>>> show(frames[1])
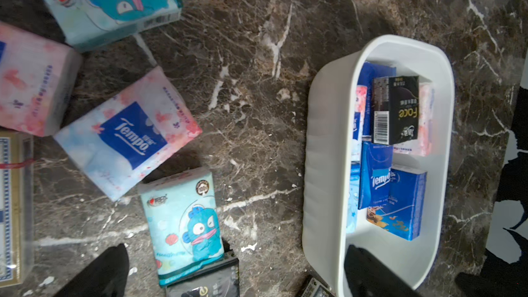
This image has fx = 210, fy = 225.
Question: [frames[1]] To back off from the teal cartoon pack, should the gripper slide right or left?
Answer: right

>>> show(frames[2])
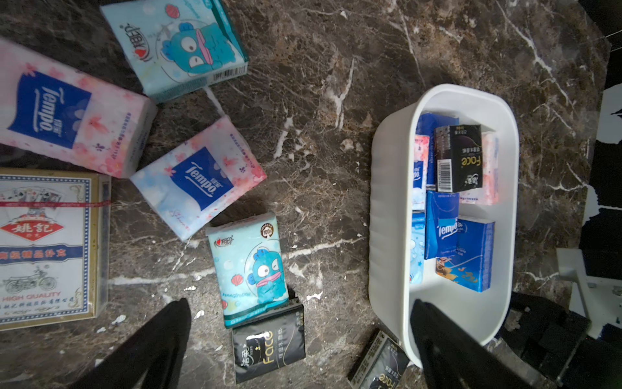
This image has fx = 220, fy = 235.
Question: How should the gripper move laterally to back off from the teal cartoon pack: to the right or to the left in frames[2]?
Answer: right

